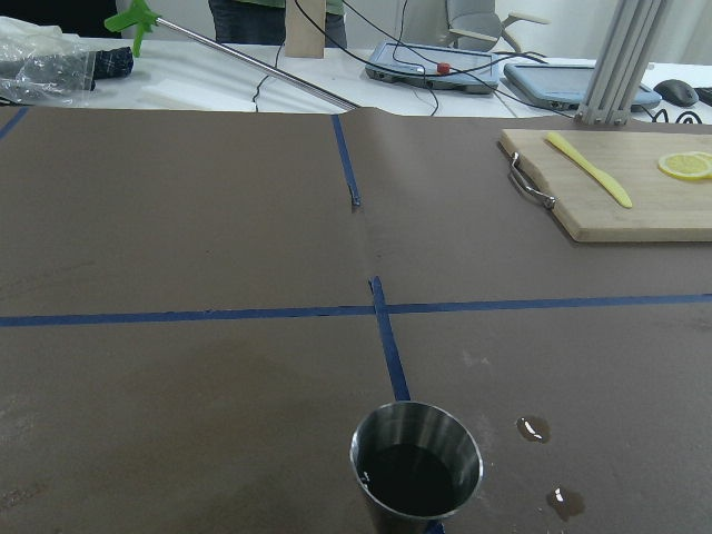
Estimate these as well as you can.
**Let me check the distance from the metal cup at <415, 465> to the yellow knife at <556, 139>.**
557 millimeters

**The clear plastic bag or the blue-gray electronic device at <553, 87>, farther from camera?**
the blue-gray electronic device

